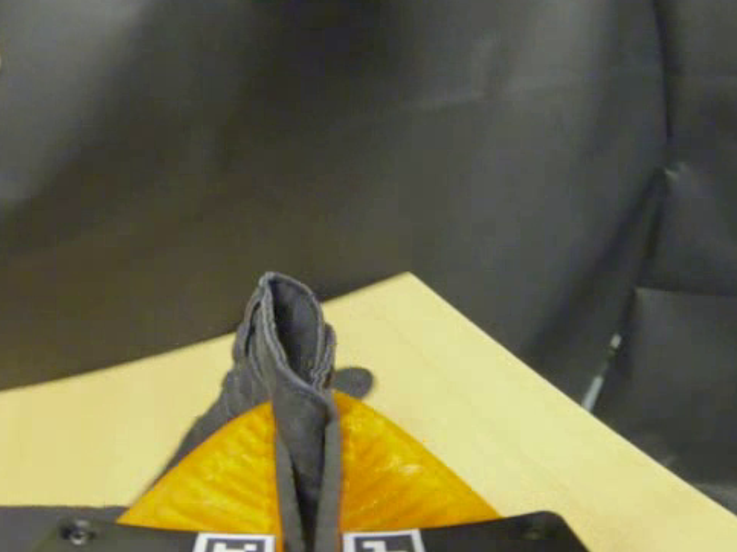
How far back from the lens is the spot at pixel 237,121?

approx. 38.4 cm

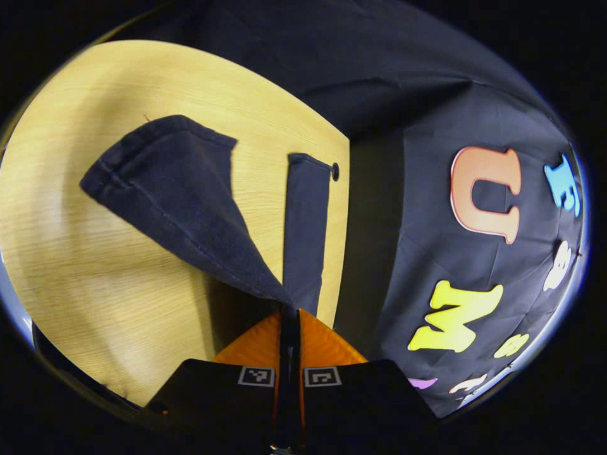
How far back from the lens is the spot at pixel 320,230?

approx. 50.1 cm

